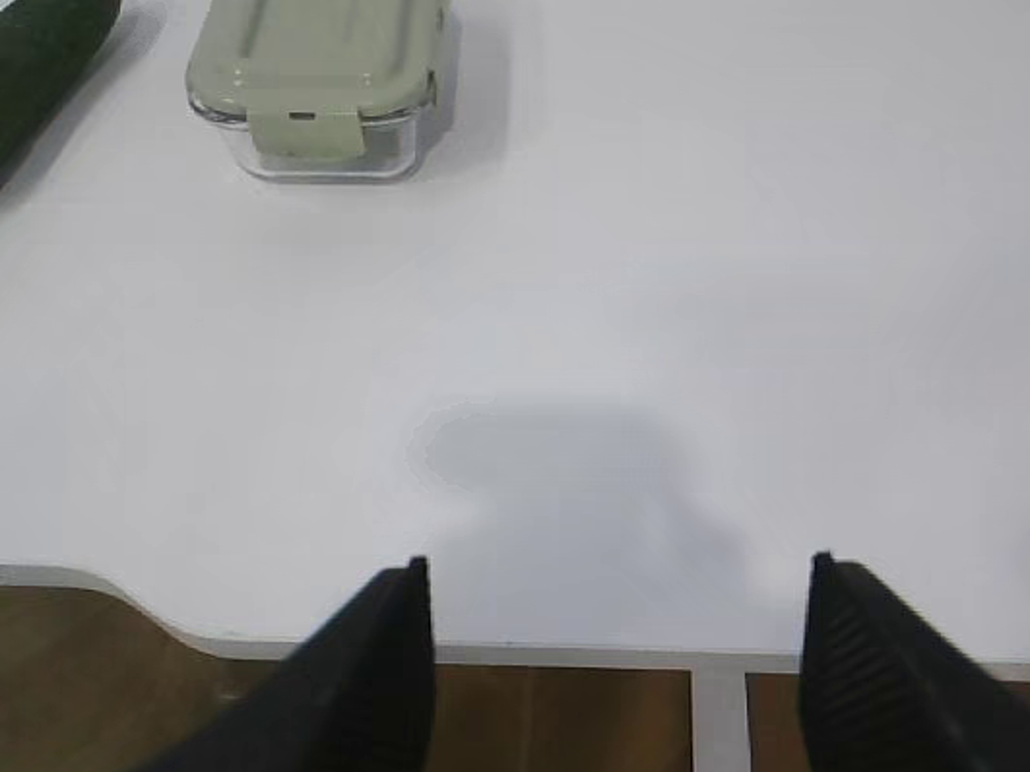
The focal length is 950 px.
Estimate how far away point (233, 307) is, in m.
0.40
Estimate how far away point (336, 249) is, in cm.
42.4
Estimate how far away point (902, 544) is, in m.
0.35
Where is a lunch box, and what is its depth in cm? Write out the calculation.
Position in the image: (319, 78)
Edge pixels: (187, 89), (437, 89)
Size in the image = 437 − 187 = 250 px
Real size ≈ 10.0 cm
Depth = focal length × real size / size in the image = 950 × 10.0 / 250 = 38.0 cm
